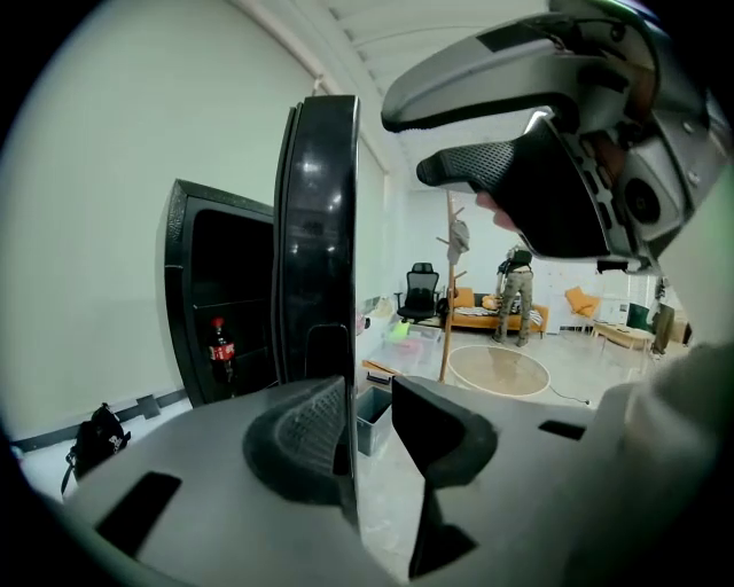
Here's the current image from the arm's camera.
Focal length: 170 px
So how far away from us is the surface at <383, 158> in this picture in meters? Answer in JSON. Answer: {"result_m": 2.11}
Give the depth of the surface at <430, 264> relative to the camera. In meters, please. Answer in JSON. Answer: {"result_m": 2.61}
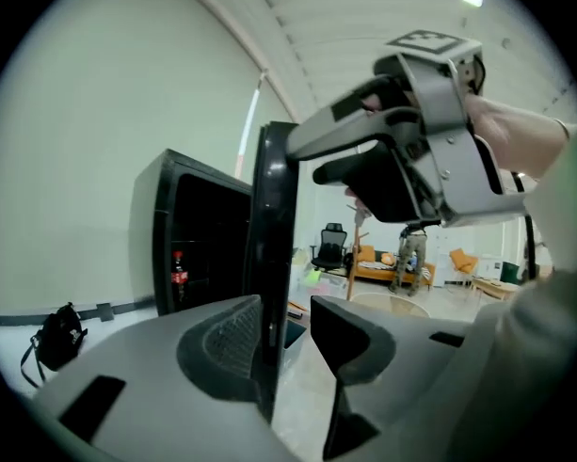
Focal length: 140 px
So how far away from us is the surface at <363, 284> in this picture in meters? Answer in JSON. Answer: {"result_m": 2.45}
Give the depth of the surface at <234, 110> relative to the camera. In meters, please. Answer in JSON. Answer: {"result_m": 0.88}
